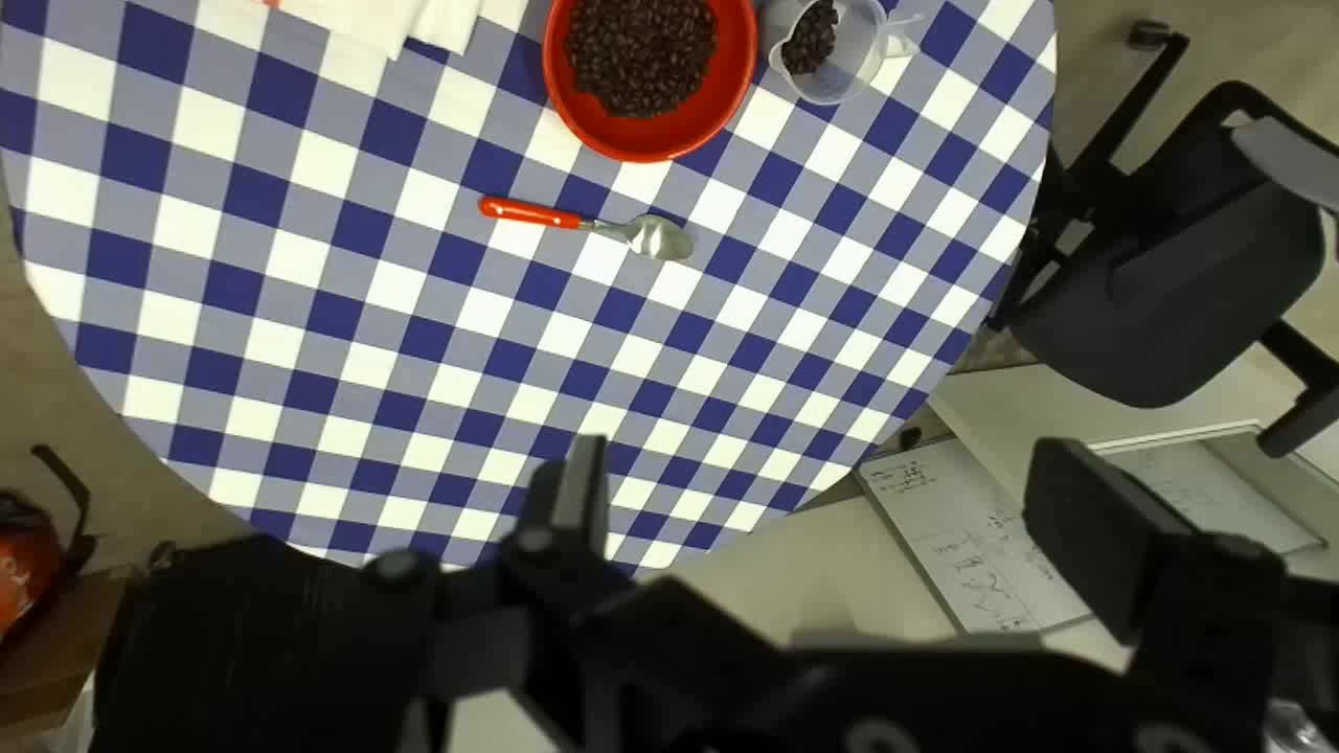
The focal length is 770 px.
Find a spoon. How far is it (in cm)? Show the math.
Position in the image: (565, 219)
Opposite edges: (500, 197), (692, 247)
Apparent size = sqrt((692 - 500)**2 + (247 - 197)**2) = 198 px
True size ~ 17.9 cm
Depth = focal length * true size / apparent size = 770 * 17.9 / 198 = 69.6 cm
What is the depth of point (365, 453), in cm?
76.4
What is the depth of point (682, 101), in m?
0.631
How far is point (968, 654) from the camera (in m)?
0.096
